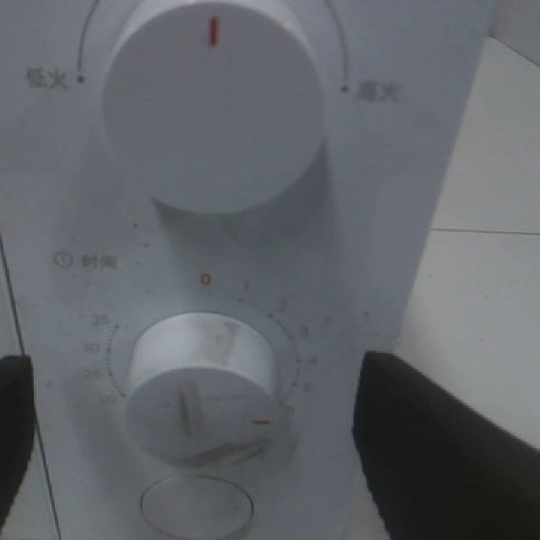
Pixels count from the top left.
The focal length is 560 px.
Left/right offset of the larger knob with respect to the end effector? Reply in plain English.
Should be 3mm to the right.
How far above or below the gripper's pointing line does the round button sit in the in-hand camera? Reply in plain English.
Move 67mm down.
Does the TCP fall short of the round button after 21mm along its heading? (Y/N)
Y
